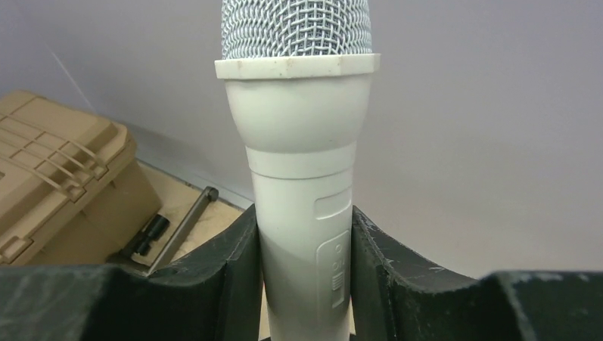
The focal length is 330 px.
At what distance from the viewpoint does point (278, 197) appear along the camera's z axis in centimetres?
10.1

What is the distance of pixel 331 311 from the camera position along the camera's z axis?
118 mm

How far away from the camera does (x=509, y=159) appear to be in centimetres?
27.2

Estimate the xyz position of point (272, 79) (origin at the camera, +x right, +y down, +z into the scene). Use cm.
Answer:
(-0.7, -2.2, 8.1)

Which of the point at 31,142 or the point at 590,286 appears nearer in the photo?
the point at 590,286

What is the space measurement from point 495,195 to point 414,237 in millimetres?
148

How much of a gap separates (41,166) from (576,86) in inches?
21.07

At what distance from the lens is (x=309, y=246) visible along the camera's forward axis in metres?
0.106

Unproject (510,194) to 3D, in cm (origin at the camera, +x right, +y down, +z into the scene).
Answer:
(19.5, 2.3, 29.9)

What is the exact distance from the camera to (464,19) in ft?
0.701

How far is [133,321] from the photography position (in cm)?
3.6

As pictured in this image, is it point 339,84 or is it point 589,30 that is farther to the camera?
point 589,30

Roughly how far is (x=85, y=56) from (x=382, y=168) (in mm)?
518

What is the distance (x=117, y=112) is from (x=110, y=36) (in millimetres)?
222

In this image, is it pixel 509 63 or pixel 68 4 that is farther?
pixel 68 4

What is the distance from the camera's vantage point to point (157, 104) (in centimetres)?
53.6

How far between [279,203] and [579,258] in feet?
1.176

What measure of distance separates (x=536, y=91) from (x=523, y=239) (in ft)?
0.590

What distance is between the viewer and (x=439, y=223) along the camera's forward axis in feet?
1.261

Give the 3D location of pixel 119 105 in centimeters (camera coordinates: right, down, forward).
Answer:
(-34.1, -12.2, 62.0)

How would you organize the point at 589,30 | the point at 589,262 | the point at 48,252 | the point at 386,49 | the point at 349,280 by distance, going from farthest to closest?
the point at 48,252
the point at 589,262
the point at 386,49
the point at 589,30
the point at 349,280

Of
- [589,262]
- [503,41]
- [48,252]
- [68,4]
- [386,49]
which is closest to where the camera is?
[503,41]

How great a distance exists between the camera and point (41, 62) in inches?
23.49
